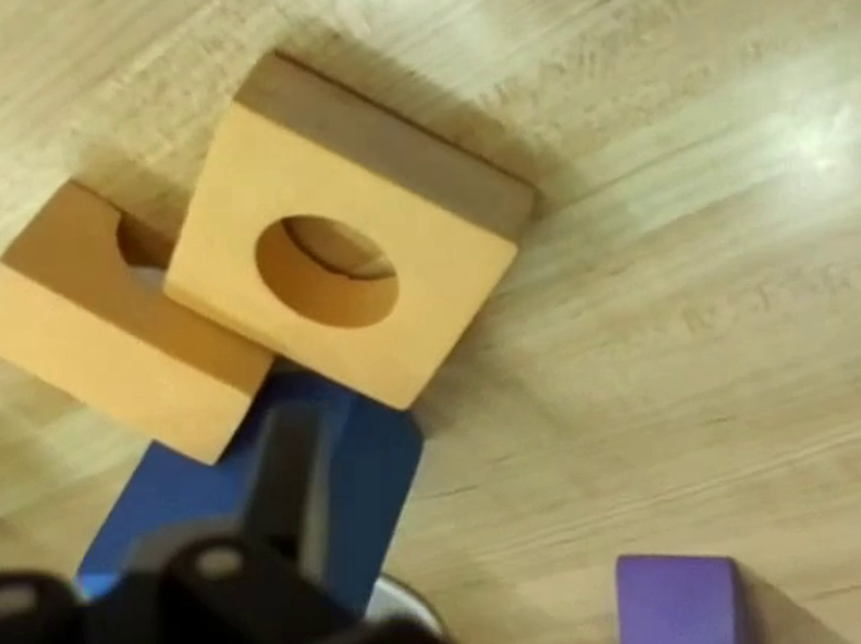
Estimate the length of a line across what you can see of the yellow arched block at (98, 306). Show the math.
Real size ≈ 7.3 cm
Edges: (6, 251), (246, 395)
Apparent size = √((246 - 6)² + (395 - 251)²) = 280 px
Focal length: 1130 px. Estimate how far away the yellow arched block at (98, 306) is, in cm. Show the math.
Depth = focal length · real size / apparent size = 1130 · 7.3 / 280 = 29.5 cm
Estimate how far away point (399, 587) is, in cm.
41.4
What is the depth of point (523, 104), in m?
0.26
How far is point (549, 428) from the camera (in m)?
0.33
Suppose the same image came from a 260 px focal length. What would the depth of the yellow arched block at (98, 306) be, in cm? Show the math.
Depth = focal length · real size / apparent size = 260 · 7.3 / 280 = 6.8 cm
